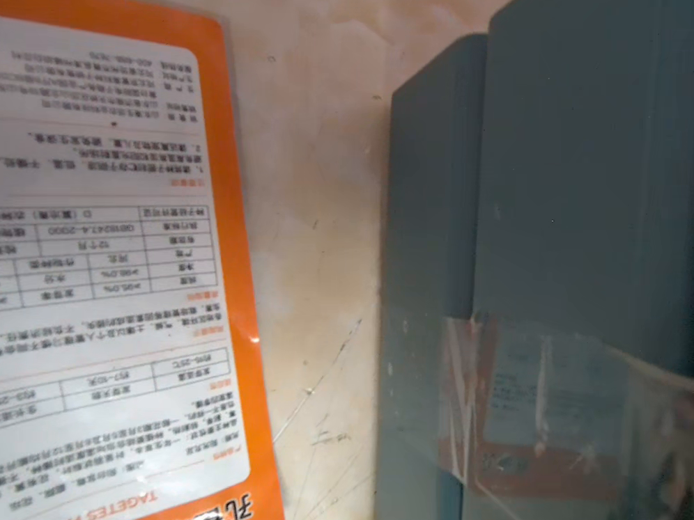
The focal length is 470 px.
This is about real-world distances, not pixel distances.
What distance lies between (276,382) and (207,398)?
0.92 inches

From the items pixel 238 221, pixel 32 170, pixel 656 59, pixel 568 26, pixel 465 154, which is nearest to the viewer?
pixel 656 59

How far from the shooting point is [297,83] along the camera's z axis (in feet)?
0.628

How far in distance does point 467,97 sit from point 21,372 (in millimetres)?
148

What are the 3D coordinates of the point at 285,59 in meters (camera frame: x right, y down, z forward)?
(-0.019, -0.067, 0.190)

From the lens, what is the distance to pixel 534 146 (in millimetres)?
102

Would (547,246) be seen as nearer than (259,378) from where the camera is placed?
Yes

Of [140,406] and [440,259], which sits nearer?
[440,259]

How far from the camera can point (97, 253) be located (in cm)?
16.9

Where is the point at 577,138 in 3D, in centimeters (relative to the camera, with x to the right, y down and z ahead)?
(4.6, -2.3, 8.8)

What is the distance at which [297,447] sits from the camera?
0.630 ft

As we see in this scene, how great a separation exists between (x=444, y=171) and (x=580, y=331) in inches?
2.86

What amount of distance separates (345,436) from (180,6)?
0.508 ft

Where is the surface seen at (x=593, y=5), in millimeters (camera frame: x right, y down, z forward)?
(47, -46, 86)

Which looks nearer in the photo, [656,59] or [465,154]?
[656,59]

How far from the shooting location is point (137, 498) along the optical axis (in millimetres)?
173

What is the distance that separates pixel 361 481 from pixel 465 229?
4.82 inches

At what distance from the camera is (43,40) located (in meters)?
0.164

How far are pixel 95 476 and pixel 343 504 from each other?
3.44 inches

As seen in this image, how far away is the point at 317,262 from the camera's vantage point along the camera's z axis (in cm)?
19.4

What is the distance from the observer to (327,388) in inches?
7.72

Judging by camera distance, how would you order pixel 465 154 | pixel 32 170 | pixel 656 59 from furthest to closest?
pixel 32 170
pixel 465 154
pixel 656 59

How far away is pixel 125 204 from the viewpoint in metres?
0.171
